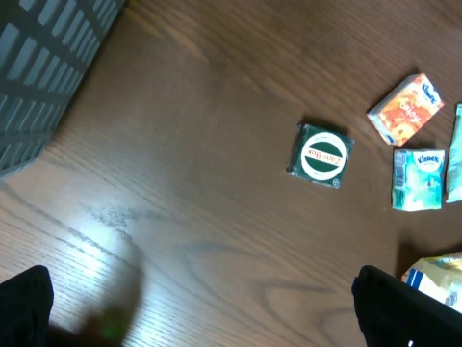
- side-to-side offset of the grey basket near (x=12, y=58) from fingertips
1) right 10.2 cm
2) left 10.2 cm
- 2)
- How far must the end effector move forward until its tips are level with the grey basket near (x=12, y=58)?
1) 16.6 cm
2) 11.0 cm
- 2)
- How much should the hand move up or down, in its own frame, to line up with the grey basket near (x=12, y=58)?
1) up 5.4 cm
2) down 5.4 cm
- 1)
